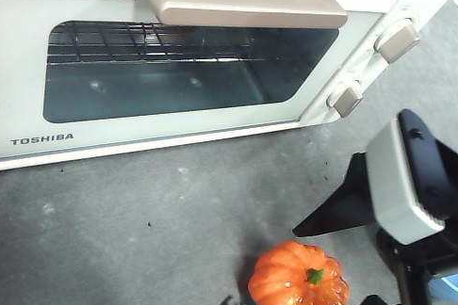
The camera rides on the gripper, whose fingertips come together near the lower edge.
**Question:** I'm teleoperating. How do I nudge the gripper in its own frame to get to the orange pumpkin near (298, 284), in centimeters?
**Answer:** 4.6 centimeters to the right, 10.3 centimeters down and 17.6 centimeters forward

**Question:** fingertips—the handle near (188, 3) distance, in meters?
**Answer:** 0.160 meters

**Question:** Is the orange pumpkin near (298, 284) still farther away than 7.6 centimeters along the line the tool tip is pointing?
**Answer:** yes

